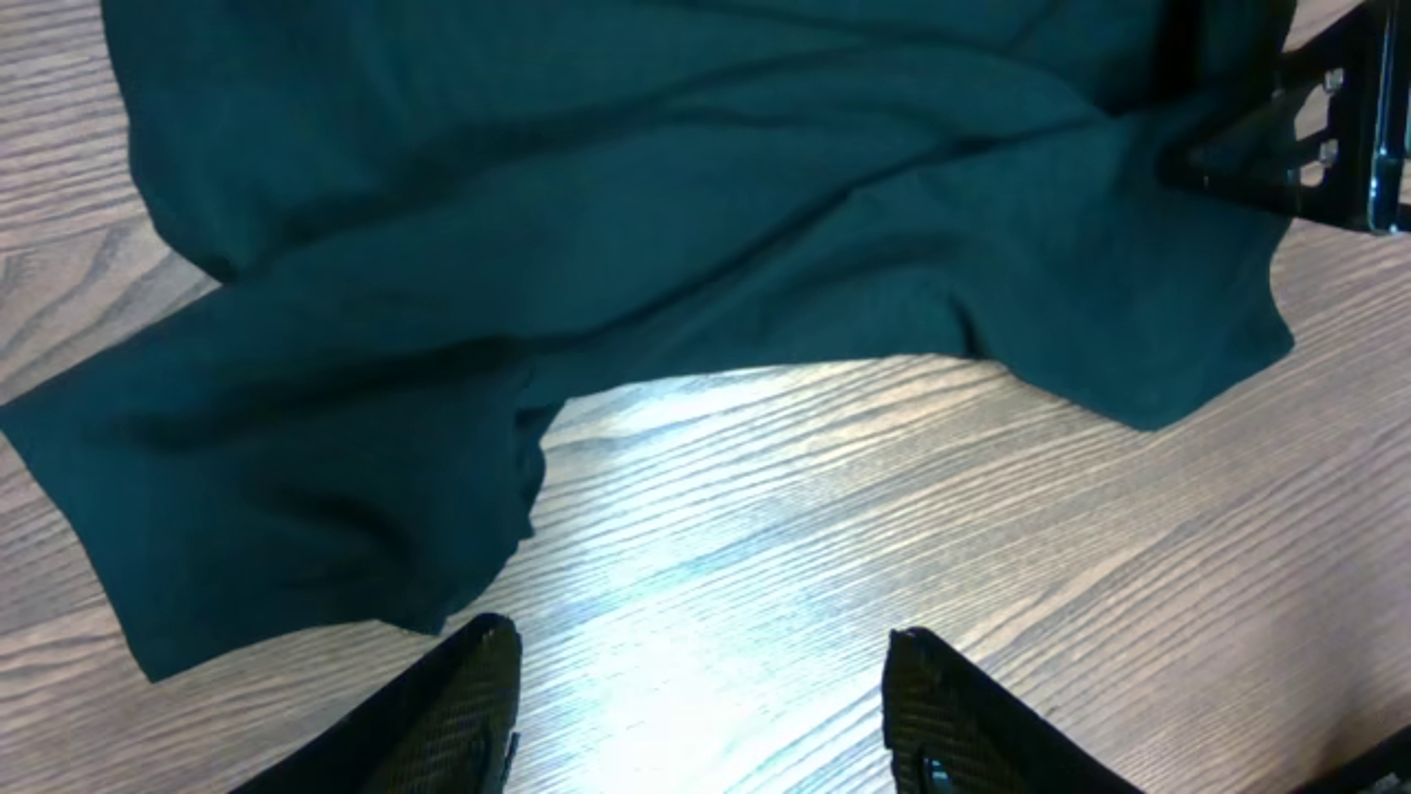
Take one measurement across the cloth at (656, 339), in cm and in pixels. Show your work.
Actual size ~ 51.0 cm
Edges: (128, 339), (1290, 339)
Size in the image = 1290 - 128 = 1162 px
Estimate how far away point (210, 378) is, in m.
0.246
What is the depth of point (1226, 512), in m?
0.392
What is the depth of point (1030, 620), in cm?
36.7
